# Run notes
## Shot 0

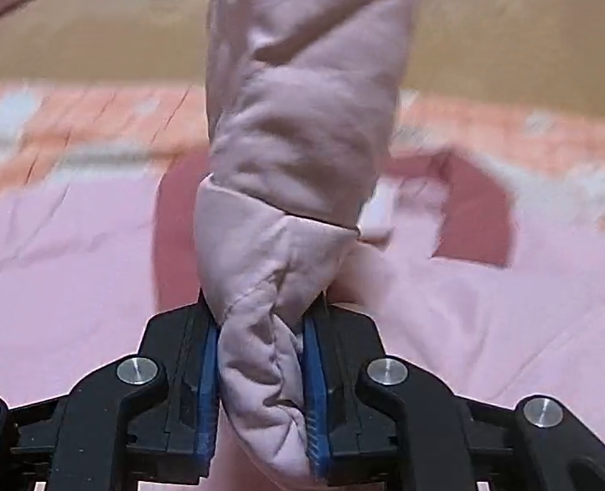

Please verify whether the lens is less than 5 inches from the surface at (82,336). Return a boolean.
False
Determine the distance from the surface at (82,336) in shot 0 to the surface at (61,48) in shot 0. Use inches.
21.0 inches
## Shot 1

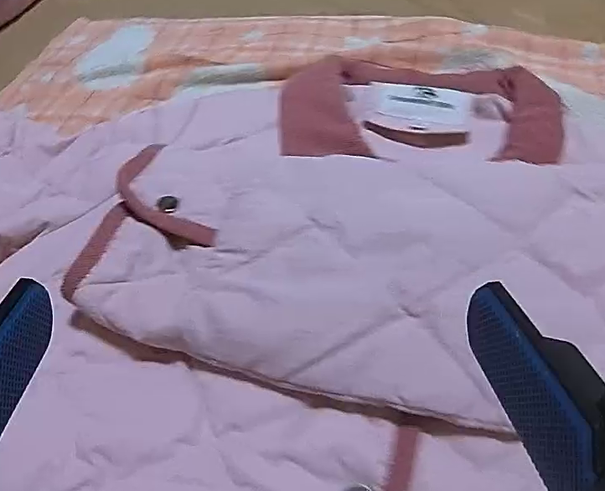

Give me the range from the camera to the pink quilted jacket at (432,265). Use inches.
10.2 inches
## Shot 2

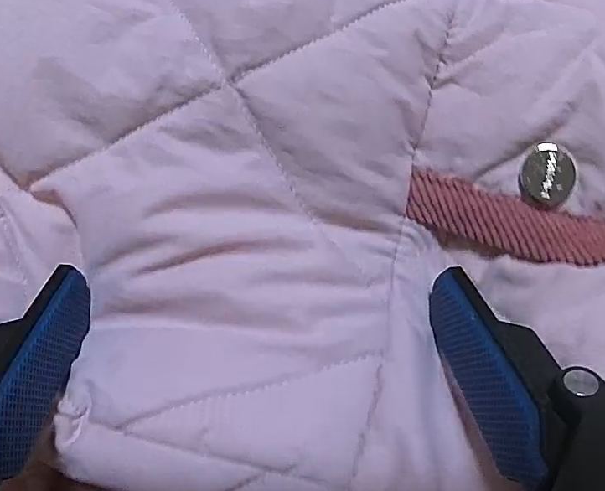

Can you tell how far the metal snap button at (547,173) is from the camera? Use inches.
4.3 inches
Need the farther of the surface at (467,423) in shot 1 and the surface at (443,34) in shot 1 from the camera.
The surface at (443,34) in shot 1
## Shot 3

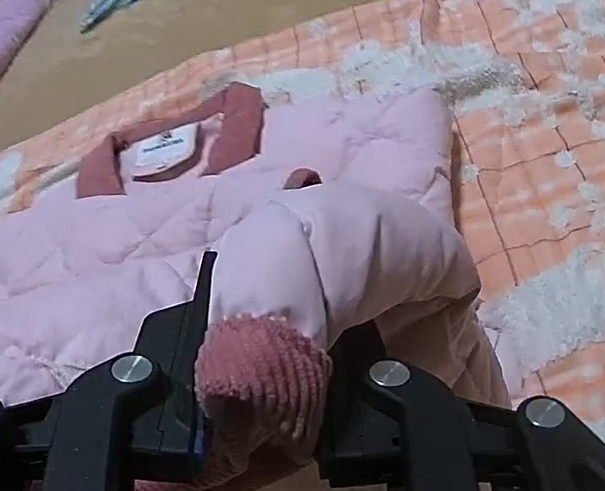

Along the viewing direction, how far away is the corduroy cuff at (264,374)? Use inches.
2.9 inches
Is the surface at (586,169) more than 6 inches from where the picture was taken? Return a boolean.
True
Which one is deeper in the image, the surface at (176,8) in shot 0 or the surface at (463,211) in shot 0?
The surface at (176,8) in shot 0
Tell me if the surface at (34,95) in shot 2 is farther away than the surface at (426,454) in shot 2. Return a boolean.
True
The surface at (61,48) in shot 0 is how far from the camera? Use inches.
24.7 inches
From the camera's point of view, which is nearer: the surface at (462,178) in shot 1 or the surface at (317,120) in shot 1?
The surface at (462,178) in shot 1
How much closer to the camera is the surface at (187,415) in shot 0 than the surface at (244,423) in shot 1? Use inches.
6.6 inches
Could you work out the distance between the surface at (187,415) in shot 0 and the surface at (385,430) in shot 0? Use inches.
1.2 inches
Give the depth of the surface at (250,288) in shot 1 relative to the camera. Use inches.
10.5 inches
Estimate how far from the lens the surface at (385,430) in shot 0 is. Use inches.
3.0 inches
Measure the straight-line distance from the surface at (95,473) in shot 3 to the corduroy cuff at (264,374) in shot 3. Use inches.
1.1 inches
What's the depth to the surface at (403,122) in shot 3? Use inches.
14.6 inches
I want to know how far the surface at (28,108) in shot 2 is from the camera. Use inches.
4.4 inches
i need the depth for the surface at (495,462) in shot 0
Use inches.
2.8 inches
